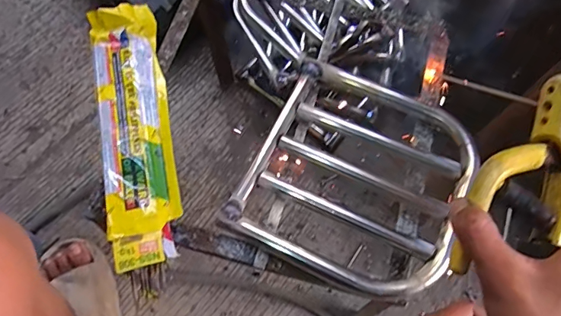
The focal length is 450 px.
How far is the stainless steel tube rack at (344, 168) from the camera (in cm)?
51.8
